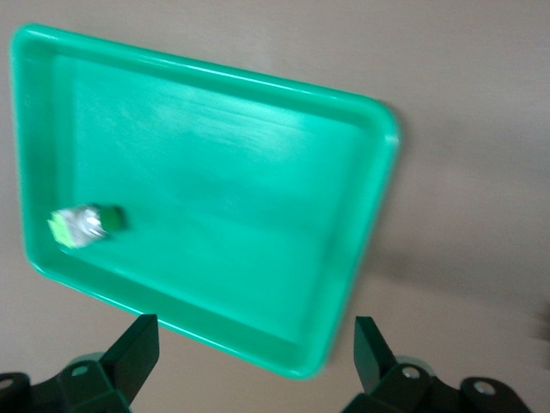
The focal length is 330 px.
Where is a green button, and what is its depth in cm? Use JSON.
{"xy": [82, 225], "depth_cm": 32.3}
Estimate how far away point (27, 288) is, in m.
0.415
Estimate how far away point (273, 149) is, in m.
0.275
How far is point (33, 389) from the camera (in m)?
0.101
